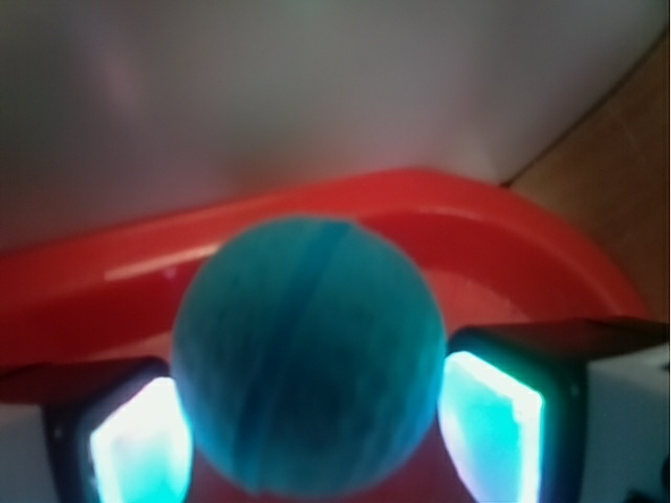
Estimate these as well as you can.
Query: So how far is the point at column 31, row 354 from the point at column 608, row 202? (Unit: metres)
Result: around 0.128 m
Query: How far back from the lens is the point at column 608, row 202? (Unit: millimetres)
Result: around 76 mm
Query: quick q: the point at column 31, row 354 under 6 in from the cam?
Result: yes
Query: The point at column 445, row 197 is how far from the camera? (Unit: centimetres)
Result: around 7.7 cm
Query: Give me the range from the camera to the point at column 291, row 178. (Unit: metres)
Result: around 0.067 m
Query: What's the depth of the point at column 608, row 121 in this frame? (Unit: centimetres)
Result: around 7.1 cm
